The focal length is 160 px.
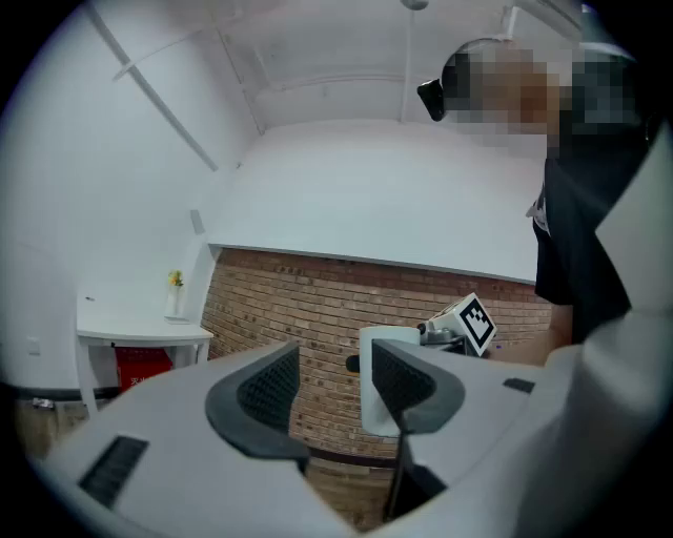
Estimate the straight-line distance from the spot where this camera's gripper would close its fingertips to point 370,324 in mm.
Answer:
877

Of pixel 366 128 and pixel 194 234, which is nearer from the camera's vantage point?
pixel 194 234

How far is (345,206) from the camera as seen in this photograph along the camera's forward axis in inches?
40.39

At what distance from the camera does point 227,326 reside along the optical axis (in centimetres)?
104.5

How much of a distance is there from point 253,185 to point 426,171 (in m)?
1.442

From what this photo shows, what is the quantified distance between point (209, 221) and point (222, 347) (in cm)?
104.3

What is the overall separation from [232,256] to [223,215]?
0.379 m

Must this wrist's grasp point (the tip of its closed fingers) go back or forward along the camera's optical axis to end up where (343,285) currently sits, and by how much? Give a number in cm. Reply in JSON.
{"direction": "forward", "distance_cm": 89.7}

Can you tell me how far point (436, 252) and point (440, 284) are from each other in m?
0.213

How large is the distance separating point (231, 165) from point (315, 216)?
1147 millimetres

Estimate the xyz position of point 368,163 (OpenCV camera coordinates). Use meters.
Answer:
(0.264, -0.832, 1.114)

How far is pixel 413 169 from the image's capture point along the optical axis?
3.432ft

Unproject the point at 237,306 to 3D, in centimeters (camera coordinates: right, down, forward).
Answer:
(-74.4, 29.1, 107.9)

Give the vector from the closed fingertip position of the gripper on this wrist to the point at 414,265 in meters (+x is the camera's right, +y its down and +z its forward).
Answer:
(0.461, -0.070, 0.771)

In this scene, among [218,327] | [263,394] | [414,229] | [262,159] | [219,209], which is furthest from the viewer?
[262,159]

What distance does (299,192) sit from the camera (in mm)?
1117

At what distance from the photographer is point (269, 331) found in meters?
0.990

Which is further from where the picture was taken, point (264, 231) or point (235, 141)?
point (235, 141)

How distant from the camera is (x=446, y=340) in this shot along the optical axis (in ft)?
0.514

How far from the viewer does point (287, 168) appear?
1.220 meters

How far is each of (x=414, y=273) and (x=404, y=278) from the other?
0.080 metres

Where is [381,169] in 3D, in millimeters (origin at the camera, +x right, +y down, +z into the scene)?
(351, -756, 1080)

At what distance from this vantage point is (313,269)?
1.066 metres

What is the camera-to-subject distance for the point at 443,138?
1124 mm

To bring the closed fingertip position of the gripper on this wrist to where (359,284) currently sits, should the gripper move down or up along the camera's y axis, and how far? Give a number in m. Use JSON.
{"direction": "down", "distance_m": 0.049}

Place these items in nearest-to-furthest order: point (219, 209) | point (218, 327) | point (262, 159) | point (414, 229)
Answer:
point (414, 229)
point (218, 327)
point (219, 209)
point (262, 159)

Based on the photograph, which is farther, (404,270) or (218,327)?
(218,327)
